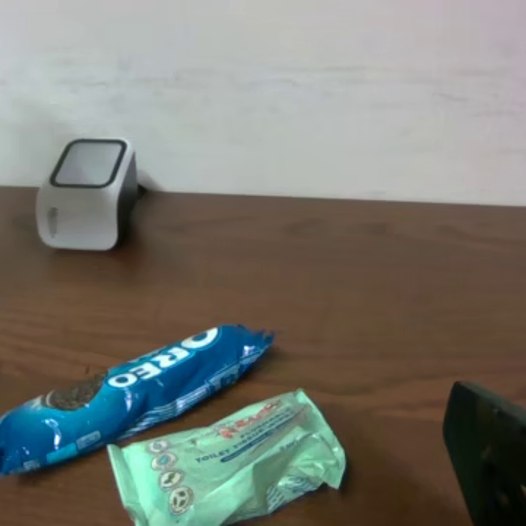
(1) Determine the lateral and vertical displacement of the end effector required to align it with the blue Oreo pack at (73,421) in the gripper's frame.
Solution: Move 7 centimeters to the left and 12 centimeters down.
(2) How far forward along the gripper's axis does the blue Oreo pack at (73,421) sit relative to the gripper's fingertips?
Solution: Roughly 13 centimeters ahead of the tips.
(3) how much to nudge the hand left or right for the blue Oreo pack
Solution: About 7 centimeters to the left, I think.
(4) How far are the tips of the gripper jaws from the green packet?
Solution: roughly 16 centimeters
